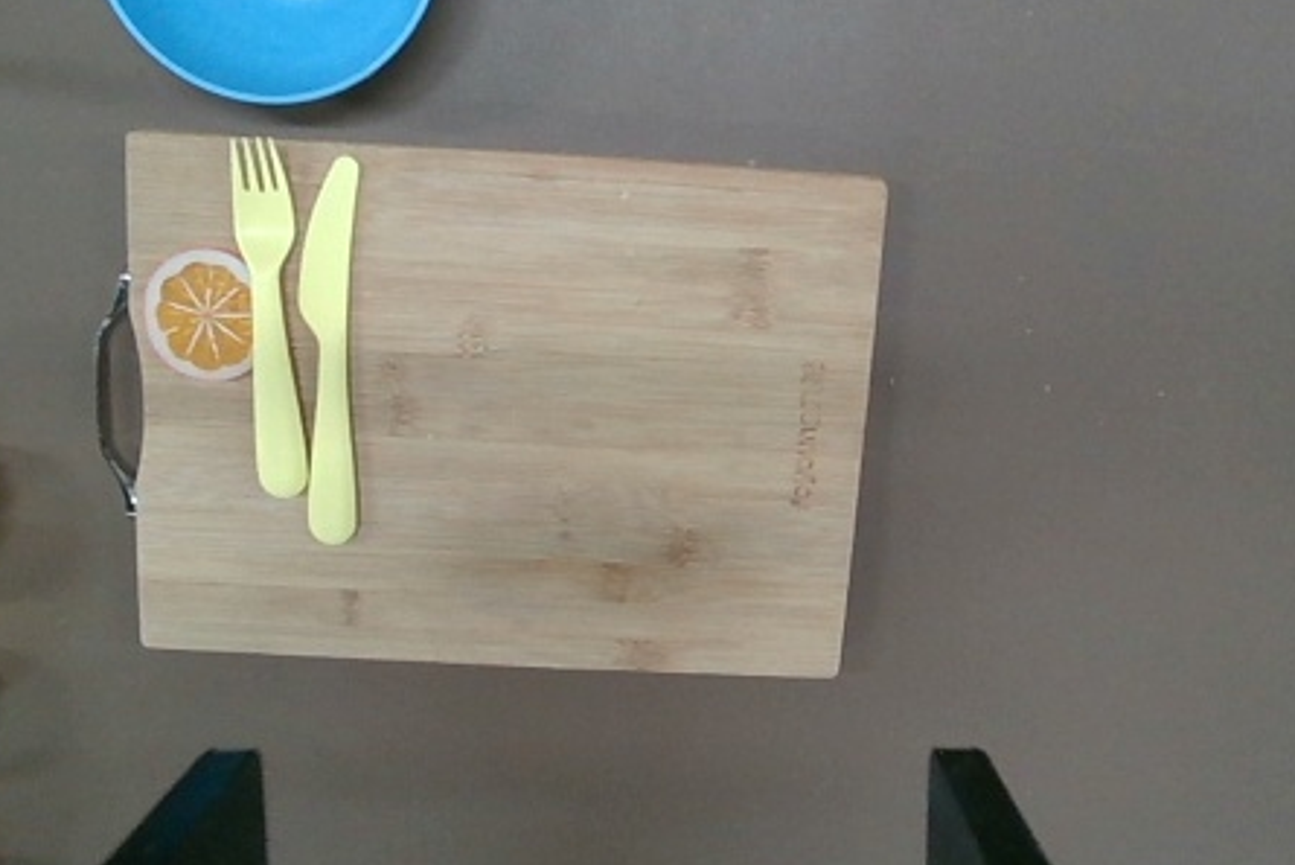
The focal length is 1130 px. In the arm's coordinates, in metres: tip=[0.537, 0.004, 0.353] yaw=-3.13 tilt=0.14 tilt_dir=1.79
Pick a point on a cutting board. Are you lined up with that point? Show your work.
Cutting board: pixel (571, 409)
Spot straight below the gripper: (623, 314)
Error right in the image ≈ -0.023 m
Error up in the image ≈ -0.043 m
Image right, in the arm's axes = (cos(yaw), sin(yaw)) = (cos(-3.13), sin(-3.13)) = (-1.000, -0.012)
Image up, in the arm's axes = (-sin(yaw), cos(yaw)) = (0.012, -1.000)
Move = error right × image right + error up × image up = -0.023 × (-1.000, -0.012) + (-0.043) × (0.012, -1.000) = (0.022, 0.043) m
New position = tip + move = (0.537, 0.004) + (0.022, 0.043) = (0.559, 0.047) m
Distance to move = √(0.022² + 0.043²) = 0.048 m
Lined up (within 0.02 m)? 0.048 ≥ 0.02, so no
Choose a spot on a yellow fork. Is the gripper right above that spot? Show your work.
Yellow fork: pixel (269, 318)
Spot straight below the gripper: (623, 314)
Error right in the image ≈ -0.153 m
Error up in the image ≈ 0.003 m
Image right, in the arm's axes = (cos(yaw), sin(yaw)) = (cos(-3.13), sin(-3.13)) = (-1.000, -0.012)
Image up, in the arm's axes = (-sin(yaw), cos(yaw)) = (0.012, -1.000)
Move = error right × image right + error up × image up = -0.153 × (-1.000, -0.012) + 0.003 × (0.012, -1.000) = (0.153, -0.001) m
New position = tip + move = (0.537, 0.004) + (0.153, -0.001) = (0.690, 0.003) m
Distance to move = √(0.153² + (-0.001)²) = 0.153 m
Lined up (within 0.02 m)? 0.153 ≥ 0.02, so no
